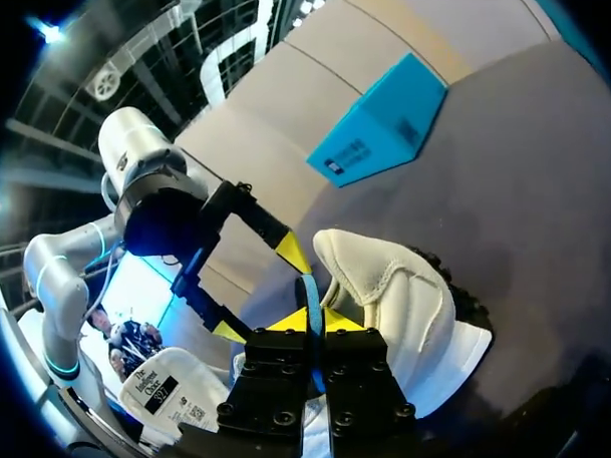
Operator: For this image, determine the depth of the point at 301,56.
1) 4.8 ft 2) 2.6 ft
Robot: 1
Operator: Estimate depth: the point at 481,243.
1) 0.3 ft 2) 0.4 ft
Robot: 2
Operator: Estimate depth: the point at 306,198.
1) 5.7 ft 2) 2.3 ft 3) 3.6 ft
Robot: 1
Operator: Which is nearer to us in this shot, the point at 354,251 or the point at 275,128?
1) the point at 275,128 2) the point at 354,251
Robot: 2
